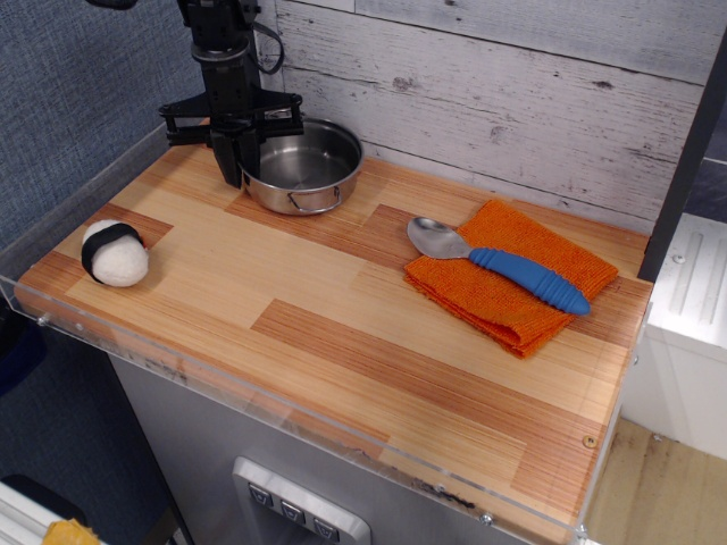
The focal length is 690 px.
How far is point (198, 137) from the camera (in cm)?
51.4
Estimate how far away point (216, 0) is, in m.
0.443
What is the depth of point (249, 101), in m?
0.504
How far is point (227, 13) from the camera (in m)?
0.443
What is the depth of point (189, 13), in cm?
44.7
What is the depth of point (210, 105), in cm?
49.0
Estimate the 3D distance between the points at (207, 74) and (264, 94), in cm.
5.1
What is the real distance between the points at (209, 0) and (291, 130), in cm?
11.1
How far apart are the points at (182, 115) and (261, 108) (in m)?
0.057
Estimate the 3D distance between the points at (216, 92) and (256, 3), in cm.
6.6
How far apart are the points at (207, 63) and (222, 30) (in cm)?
2.4
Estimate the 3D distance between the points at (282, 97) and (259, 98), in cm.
1.7
